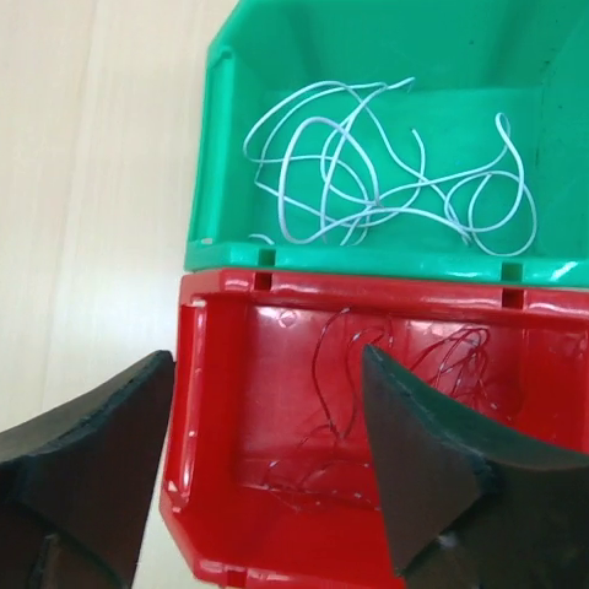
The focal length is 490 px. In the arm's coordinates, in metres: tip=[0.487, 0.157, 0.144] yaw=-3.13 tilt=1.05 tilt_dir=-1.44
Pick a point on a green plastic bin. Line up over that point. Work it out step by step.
Green plastic bin: pixel (546, 61)
Going straight down, the gripper lands at: (317, 367)
Error right in the picture ≈ 0.114 m
Error up in the picture ≈ 0.137 m
Picture right, in the arm's axes = (cos(yaw), sin(yaw)) = (cos(-3.13), sin(-3.13)) = (-1.000, -0.012)
Picture up, in the arm's axes = (-sin(yaw), cos(yaw)) = (0.012, -1.000)
Move = error right × picture right + error up × picture up = 0.114 × (-1.000, -0.012) + 0.137 × (0.012, -1.000) = (-0.112, -0.138) m
New position = tip + move = (0.487, 0.157) + (-0.112, -0.138) = (0.375, 0.019) m
Length of the move = √((-0.112)² + (-0.138)²) = 0.178 m
Lined up before moving (within 0.02 m)? 0.178 ≥ 0.02, so no
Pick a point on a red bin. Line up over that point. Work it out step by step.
Red bin: pixel (271, 497)
Going straight down, the gripper lands at: (317, 367)
Error right in the picture ≈ -0.024 m
Error up in the picture ≈ -0.066 m
Picture right, in the arm's axes = (cos(yaw), sin(yaw)) = (cos(-3.13), sin(-3.13)) = (-1.000, -0.012)
Picture up, in the arm's axes = (-sin(yaw), cos(yaw)) = (0.012, -1.000)
Move = error right × picture right + error up × picture up = -0.024 × (-1.000, -0.012) + (-0.066) × (0.012, -1.000) = (0.023, 0.066) m
New position = tip + move = (0.487, 0.157) + (0.023, 0.066) = (0.510, 0.223) m
Length of the move = √(0.023² + 0.066²) = 0.070 m
Lined up before moving (within 0.02 m)? 0.070 ≥ 0.02, so no
